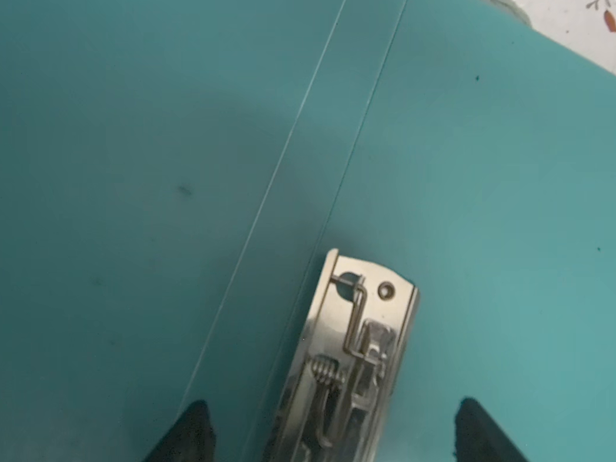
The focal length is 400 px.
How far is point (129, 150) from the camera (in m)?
0.115
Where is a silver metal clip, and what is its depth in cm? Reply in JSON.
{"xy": [329, 418], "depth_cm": 10.9}
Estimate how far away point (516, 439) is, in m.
0.130
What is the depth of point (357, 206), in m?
0.129
